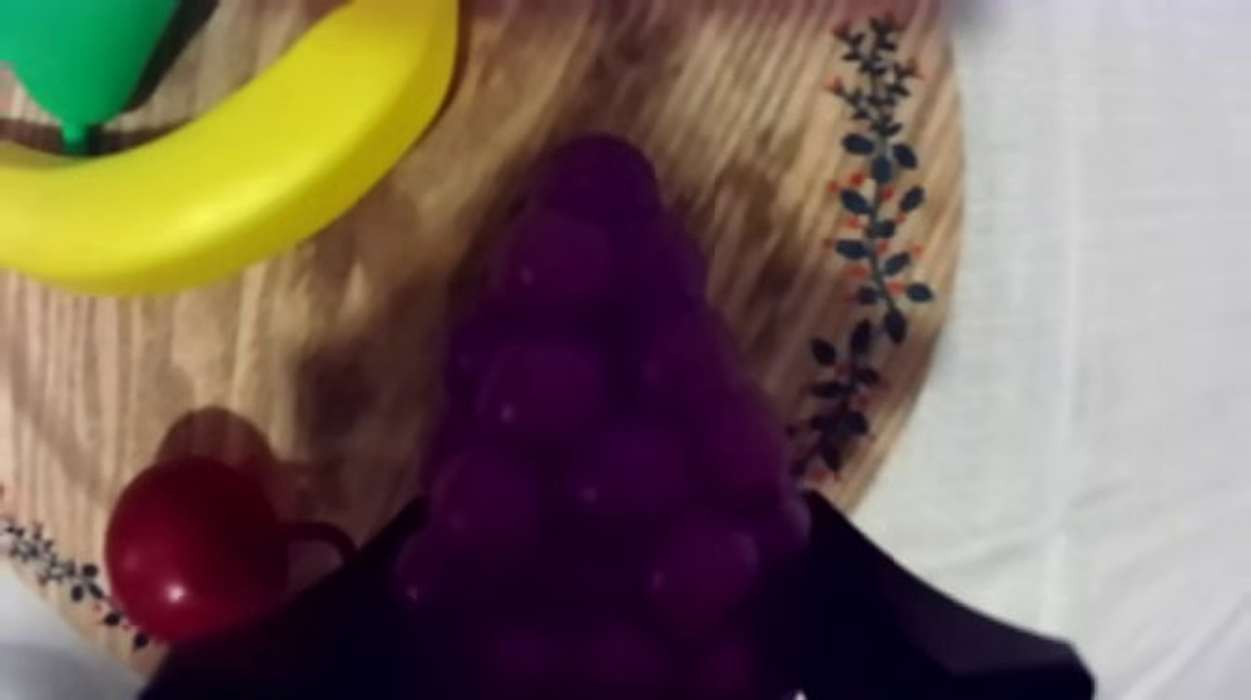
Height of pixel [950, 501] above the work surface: 0 millimetres
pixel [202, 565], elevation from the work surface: 41 millimetres
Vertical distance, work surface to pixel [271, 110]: 29 millimetres
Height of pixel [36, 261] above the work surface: 33 millimetres
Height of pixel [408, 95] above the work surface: 23 millimetres
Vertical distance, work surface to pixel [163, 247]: 33 millimetres
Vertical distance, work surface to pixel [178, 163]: 31 millimetres
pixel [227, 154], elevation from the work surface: 31 millimetres
